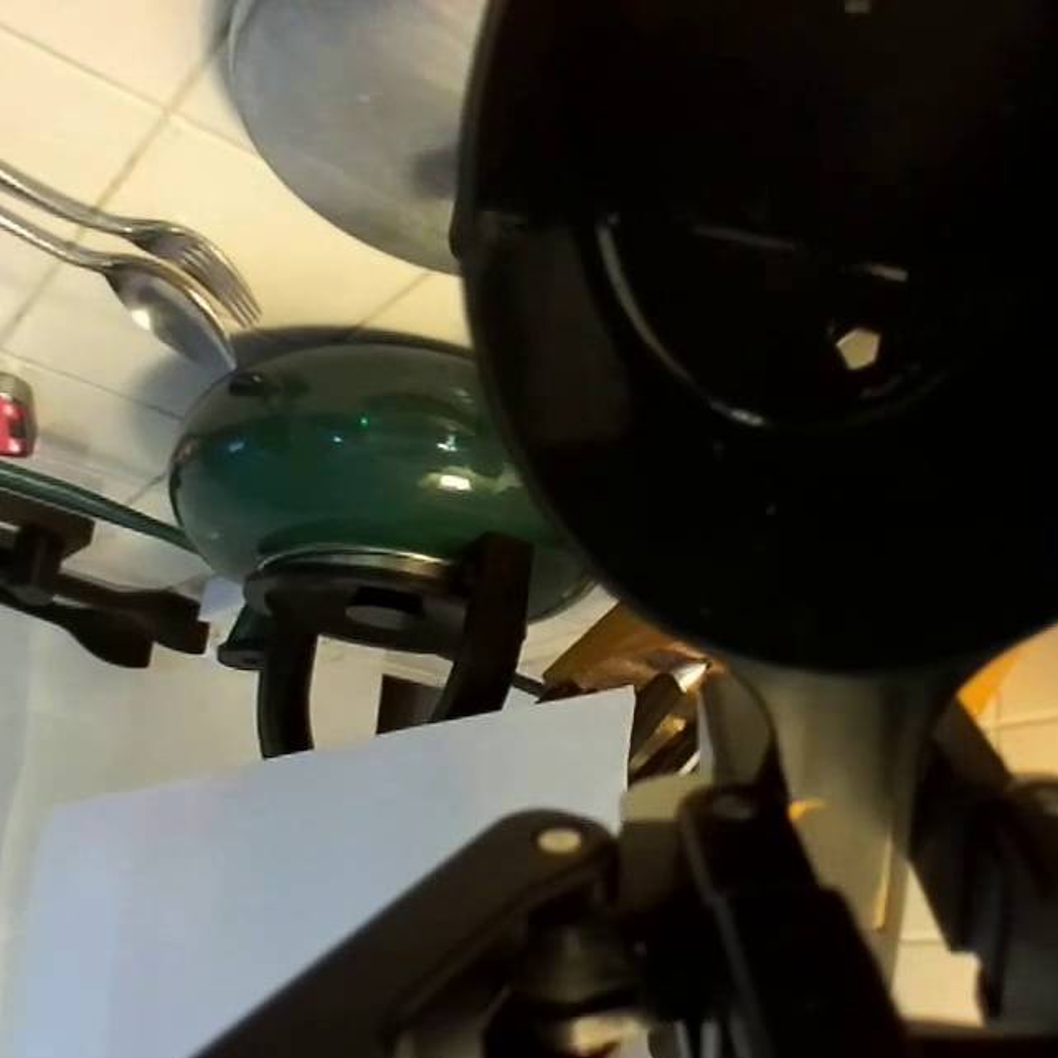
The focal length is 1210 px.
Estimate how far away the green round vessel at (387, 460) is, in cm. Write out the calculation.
Real size ≈ 10.1 cm
Edges: (376, 558), (402, 345)
Size in the image = sqrt((402 - 376)^2 + (558 - 345)^2) = 215 px
Distance from the camera = focal length * real size / size in the image = 1210 * 10.1 / 215 = 56.8 cm
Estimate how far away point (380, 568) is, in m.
0.570
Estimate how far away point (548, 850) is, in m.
0.116
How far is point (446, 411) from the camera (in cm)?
52.3
